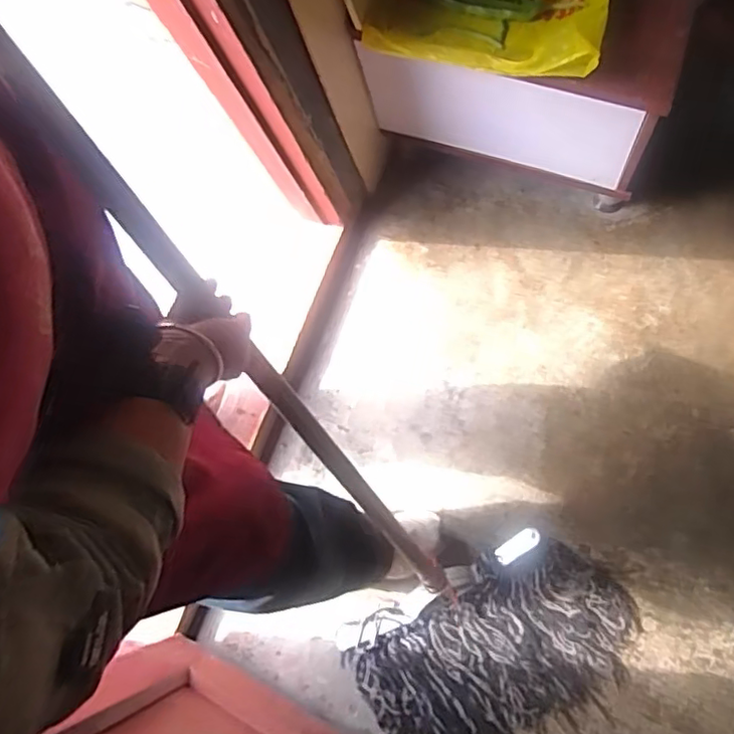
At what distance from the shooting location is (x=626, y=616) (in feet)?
3.22

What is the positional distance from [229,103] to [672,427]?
91.5cm

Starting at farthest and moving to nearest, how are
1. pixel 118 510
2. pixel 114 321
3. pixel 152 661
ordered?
pixel 152 661 > pixel 114 321 > pixel 118 510

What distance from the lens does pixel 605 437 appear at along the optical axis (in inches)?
41.40

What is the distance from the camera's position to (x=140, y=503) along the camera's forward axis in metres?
0.40

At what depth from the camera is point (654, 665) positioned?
96.4cm

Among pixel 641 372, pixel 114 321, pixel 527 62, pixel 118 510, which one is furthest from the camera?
pixel 641 372

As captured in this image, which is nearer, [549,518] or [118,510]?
[118,510]

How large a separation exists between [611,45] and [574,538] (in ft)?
2.70

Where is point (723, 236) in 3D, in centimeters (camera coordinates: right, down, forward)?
(72.2, -26.4, 107.2)

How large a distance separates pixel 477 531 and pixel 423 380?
0.962 ft

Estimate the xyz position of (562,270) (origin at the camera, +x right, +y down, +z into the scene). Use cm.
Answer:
(40.1, -19.7, 114.0)

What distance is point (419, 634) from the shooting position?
40.64 inches

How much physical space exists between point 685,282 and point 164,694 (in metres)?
1.10

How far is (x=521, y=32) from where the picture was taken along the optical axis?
0.85 metres

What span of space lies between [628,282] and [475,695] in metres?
0.79

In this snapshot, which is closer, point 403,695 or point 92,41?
point 92,41

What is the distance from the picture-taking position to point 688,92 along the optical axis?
1373mm

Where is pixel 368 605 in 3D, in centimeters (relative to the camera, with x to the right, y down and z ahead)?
(1.8, 40.0, 107.0)

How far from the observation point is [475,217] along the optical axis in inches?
47.18

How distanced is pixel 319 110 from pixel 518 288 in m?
0.50

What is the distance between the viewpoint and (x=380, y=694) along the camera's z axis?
3.377ft

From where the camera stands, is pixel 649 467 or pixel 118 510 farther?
pixel 649 467
